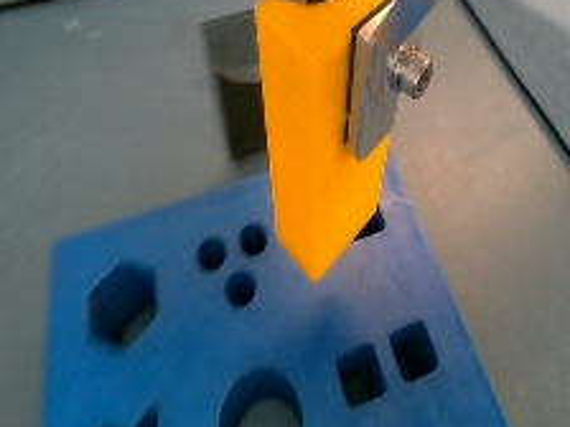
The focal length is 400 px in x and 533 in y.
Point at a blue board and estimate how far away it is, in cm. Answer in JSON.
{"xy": [166, 324], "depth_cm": 22.8}
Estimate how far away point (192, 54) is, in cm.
40.5
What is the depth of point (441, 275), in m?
0.25
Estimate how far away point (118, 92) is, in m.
0.38
